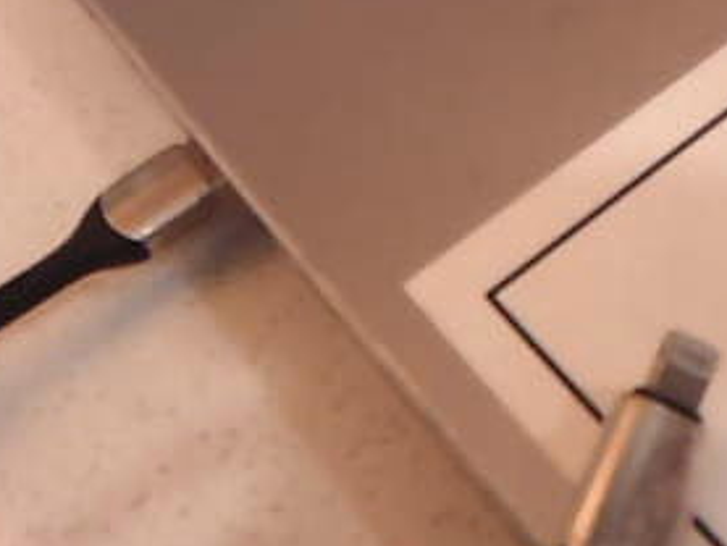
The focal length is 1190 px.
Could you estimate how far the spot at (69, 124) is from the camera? 0.213 m.
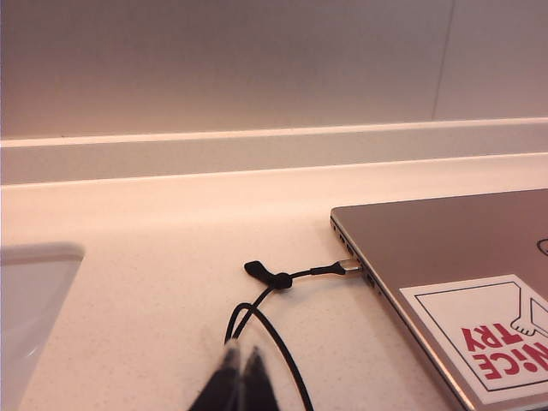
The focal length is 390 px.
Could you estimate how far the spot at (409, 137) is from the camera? 0.553 m.
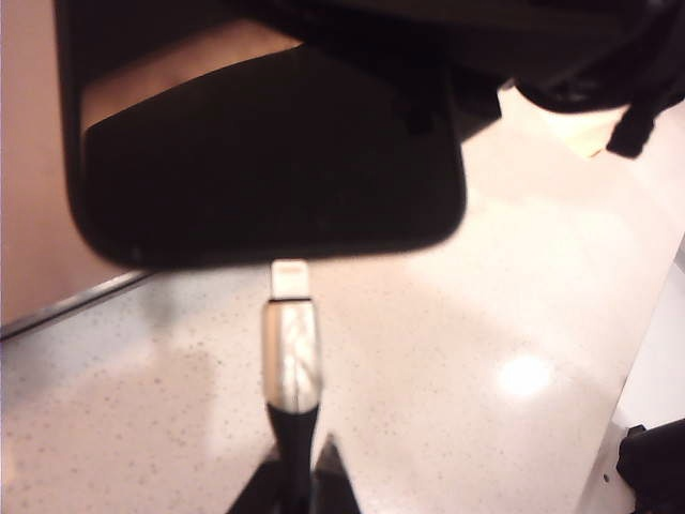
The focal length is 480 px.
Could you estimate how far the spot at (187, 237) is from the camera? 0.083 m.
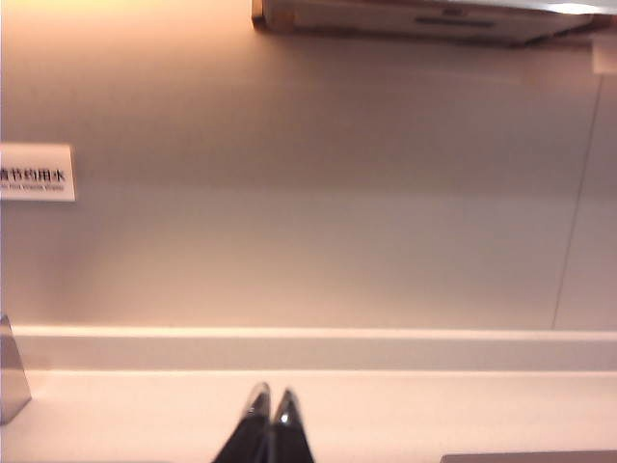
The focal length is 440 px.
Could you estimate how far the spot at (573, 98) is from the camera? 0.499 m.
